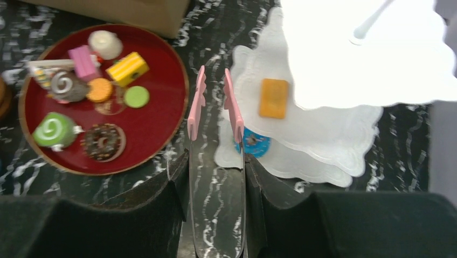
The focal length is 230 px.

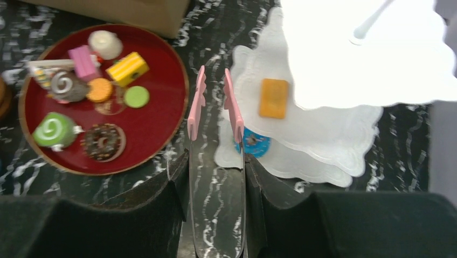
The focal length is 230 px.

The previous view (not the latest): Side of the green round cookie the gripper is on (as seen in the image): right
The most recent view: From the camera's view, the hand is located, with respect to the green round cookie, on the right.
